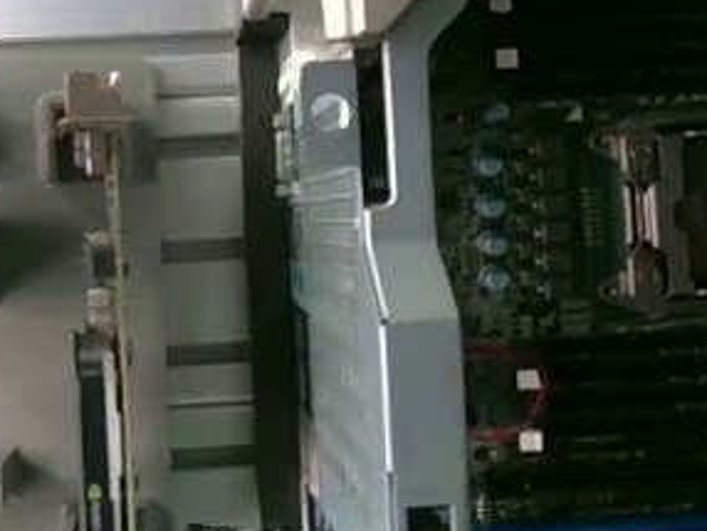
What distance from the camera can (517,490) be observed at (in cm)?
37.6

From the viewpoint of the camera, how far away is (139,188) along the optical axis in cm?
36.3

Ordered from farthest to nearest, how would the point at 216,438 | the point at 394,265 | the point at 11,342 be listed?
the point at 216,438 > the point at 11,342 > the point at 394,265

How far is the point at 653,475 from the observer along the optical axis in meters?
0.39

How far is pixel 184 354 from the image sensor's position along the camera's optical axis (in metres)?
0.37

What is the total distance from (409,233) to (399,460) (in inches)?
1.99

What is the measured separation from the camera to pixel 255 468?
1.226ft

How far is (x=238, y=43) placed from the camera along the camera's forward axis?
35.3cm

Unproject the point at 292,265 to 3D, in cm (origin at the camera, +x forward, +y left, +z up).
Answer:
(35.6, 2.2, 0.0)

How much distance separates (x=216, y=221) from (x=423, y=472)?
0.18 meters

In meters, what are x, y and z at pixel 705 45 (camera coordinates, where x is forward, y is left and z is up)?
(0.382, -0.130, 0.083)

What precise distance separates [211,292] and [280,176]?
56 mm

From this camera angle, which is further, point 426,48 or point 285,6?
point 285,6

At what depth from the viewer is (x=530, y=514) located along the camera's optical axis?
14.93 inches

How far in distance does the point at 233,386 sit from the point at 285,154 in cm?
9.4

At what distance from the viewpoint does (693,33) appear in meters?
0.38

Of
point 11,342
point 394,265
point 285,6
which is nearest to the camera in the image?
point 394,265

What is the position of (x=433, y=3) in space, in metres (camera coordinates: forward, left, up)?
(0.227, -0.018, 0.061)

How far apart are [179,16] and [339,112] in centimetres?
16.6

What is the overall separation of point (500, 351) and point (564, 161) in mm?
74

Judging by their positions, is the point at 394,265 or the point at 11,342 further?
the point at 11,342

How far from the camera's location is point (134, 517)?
29.3 cm

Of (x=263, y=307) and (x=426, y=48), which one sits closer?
(x=426, y=48)
